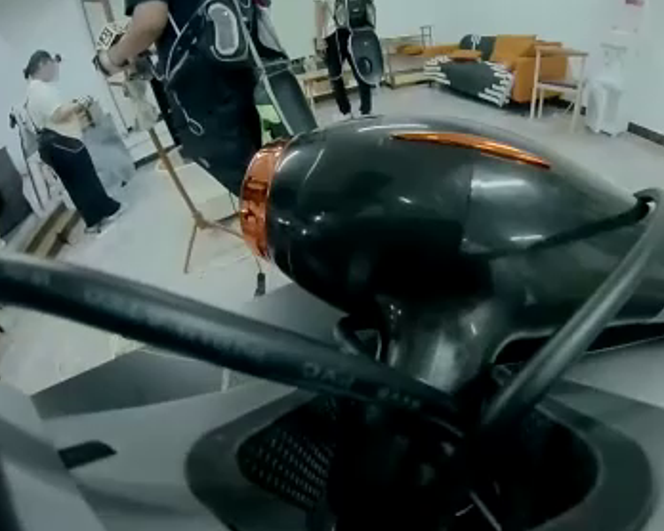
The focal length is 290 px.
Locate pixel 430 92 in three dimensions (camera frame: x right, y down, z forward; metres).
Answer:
(1.072, -2.066, 2.919)

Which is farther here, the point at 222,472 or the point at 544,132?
the point at 544,132

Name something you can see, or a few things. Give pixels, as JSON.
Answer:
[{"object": "hair dryer", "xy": [456, 211]}]

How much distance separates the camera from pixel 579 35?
1402 millimetres

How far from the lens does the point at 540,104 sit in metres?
1.814

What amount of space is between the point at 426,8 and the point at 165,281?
4.300 metres

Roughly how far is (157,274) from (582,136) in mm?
3041

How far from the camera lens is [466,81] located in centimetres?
238.4

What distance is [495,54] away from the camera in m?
2.264

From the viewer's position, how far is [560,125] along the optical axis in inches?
65.88

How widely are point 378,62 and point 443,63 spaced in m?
1.234

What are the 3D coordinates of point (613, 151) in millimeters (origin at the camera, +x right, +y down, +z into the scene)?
(1881, -770, 1255)

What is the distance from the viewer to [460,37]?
110.04 inches

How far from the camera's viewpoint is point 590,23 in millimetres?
1246

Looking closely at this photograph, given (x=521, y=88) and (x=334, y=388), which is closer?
(x=334, y=388)

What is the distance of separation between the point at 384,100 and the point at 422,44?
1253 millimetres

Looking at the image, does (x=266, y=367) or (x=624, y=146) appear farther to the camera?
(x=624, y=146)

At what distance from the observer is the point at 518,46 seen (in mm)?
1912
